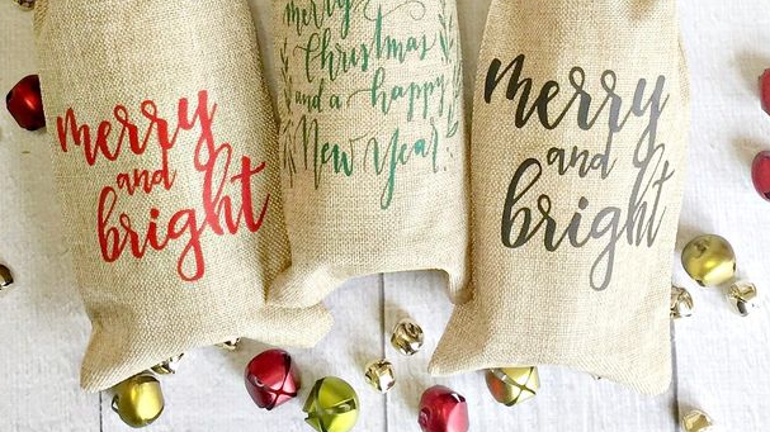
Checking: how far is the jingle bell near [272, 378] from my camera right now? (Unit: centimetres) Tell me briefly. The jingle bell near [272, 378] sits 84.9 centimetres from the camera.
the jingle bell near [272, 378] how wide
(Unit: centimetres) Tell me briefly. The jingle bell near [272, 378] has a width of 3.2 centimetres.
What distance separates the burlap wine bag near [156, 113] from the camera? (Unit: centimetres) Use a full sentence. From the lens, the burlap wine bag near [156, 113] is about 80.4 centimetres away.
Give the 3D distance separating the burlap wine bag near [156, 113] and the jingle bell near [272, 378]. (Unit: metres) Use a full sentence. The direct distance between the burlap wine bag near [156, 113] and the jingle bell near [272, 378] works out to 0.176 metres.
